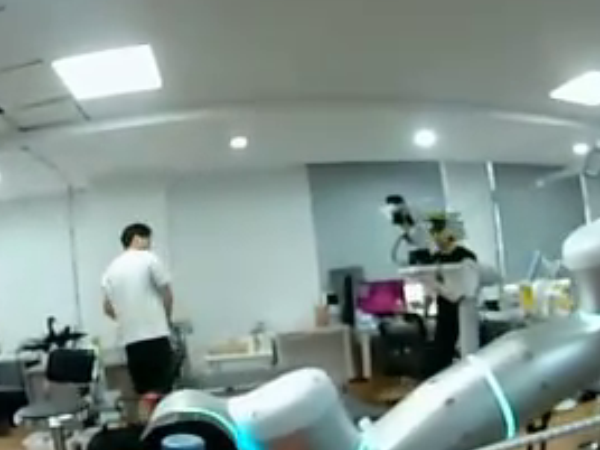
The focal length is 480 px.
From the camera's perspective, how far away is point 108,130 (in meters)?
3.46

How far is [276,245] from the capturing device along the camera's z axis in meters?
5.15

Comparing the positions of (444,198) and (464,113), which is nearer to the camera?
(464,113)

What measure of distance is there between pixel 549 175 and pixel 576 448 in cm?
386.6

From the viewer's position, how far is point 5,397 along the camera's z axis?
4014mm

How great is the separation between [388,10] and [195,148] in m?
2.40

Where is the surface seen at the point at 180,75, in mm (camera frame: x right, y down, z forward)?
(-765, -1027, 3013)

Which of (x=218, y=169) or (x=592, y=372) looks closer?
(x=592, y=372)

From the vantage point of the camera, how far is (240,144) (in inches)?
172.23

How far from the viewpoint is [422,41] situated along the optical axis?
2.86m

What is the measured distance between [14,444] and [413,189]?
5.09 metres

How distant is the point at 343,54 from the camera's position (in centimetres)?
303.4

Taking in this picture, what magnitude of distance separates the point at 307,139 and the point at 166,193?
164.3 centimetres

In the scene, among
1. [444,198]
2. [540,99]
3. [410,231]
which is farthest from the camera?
[444,198]

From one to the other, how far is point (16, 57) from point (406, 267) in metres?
2.33

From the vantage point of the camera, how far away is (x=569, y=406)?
344.9 cm

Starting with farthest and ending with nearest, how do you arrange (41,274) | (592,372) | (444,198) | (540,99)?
(444,198) → (41,274) → (540,99) → (592,372)

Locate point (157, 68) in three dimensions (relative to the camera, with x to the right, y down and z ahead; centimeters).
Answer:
(-86.5, -102.7, 282.9)

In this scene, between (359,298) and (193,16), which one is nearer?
(193,16)

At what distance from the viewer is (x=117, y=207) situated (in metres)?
4.83

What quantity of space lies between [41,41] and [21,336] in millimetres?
3518

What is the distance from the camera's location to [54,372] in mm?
2006

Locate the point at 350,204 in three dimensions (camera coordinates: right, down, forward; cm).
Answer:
(57.5, -23.5, 541.6)
